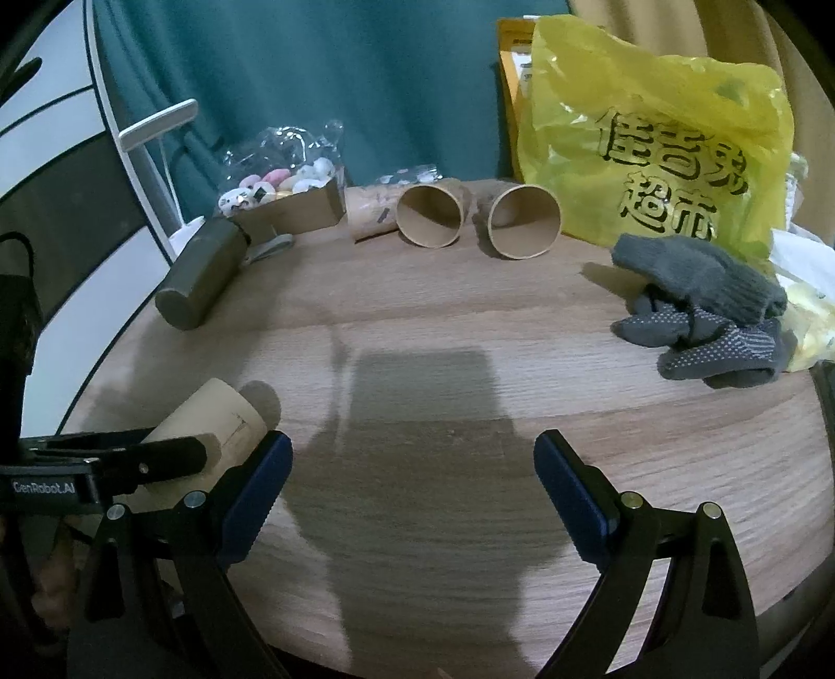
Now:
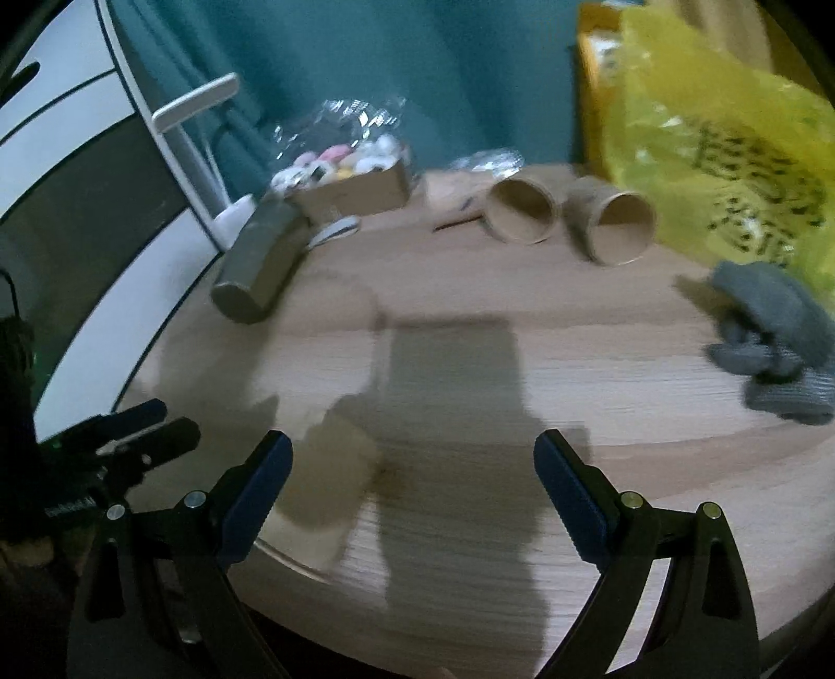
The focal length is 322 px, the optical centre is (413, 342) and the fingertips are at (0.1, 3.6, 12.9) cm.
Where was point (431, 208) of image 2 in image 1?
[350, 220]
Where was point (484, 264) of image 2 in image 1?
[399, 266]
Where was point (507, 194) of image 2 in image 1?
[416, 201]
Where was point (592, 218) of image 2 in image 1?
[490, 216]
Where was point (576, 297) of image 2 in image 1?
[486, 289]
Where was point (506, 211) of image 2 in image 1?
[417, 218]
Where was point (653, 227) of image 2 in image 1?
[560, 220]
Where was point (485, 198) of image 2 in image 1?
[396, 207]
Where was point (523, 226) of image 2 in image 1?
[434, 231]
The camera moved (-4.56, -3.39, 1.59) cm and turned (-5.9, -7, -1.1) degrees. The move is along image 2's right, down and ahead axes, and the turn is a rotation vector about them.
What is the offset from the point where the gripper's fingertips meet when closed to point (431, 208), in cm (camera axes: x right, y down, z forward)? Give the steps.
Match in image 1: (350, 220)
Lens distortion: too large to triangulate
Depth by eye ≈ 31.9 cm
Right of the camera ≈ 1.9 cm
Down from the camera ≈ -14.0 cm
From the fingertips = (right, down, depth) - fingertips = (1.9, -14.0, 31.9) - (0.1, 3.6, 12.9) = (1.8, -17.6, 19.0) cm
If I closed now, would that point be between the fingertips? no
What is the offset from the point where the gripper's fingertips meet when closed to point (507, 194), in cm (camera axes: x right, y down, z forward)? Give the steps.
Match in image 1: (416, 201)
Lens distortion: too large to triangulate
Depth by eye ≈ 29.6 cm
Right of the camera ≈ 9.6 cm
Down from the camera ≈ -15.1 cm
From the fingertips = (right, down, depth) - fingertips = (9.6, -15.1, 29.6) - (0.1, 3.6, 12.9) = (9.5, -18.7, 16.7) cm
If I closed now, would that point be between the fingertips? no
